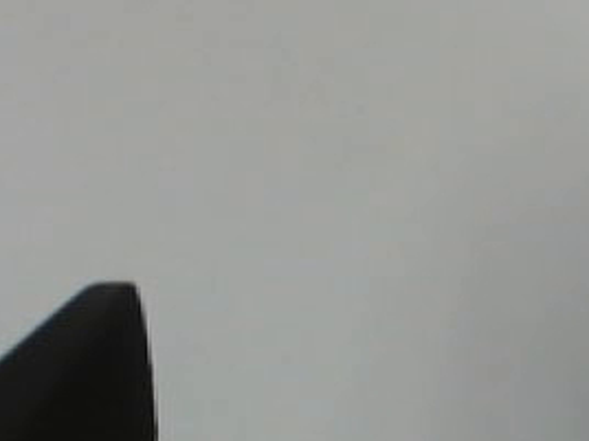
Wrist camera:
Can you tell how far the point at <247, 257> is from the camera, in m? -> It's about 0.412 m away.
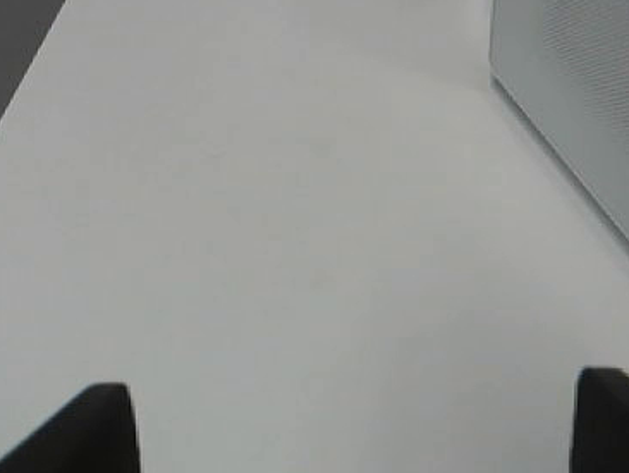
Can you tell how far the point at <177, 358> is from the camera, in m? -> It's about 0.410 m away.
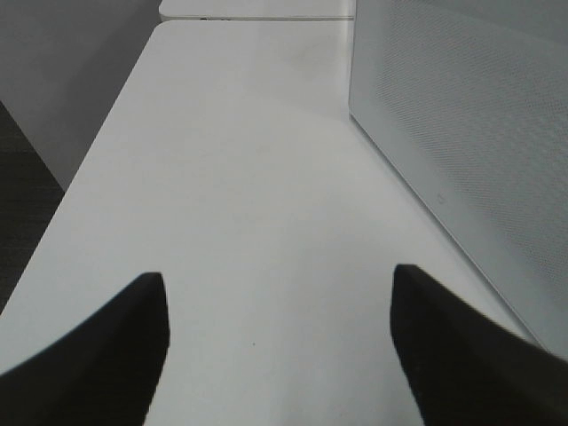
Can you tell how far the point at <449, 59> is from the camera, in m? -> It's about 0.308 m away.
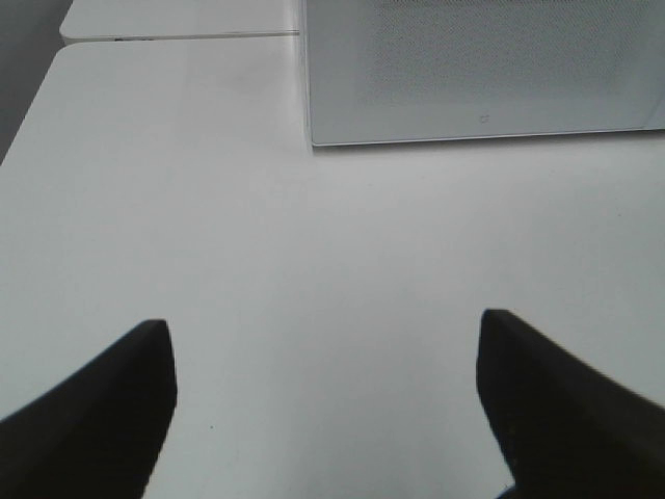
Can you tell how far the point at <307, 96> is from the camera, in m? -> It's about 0.475 m away.
